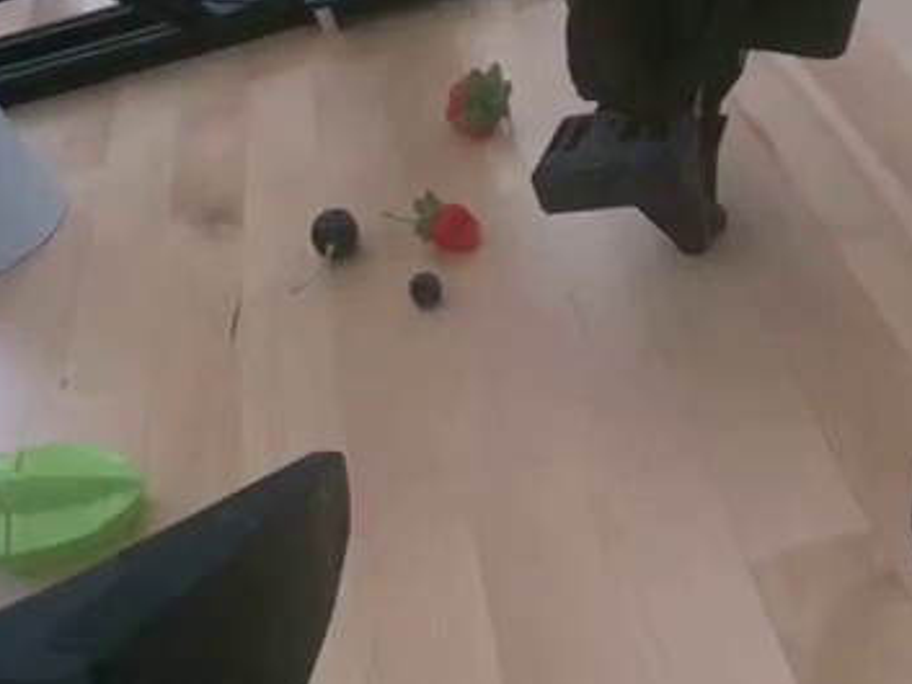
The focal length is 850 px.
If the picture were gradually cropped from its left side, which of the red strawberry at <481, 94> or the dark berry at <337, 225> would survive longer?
the red strawberry

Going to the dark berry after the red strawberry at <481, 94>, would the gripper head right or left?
left

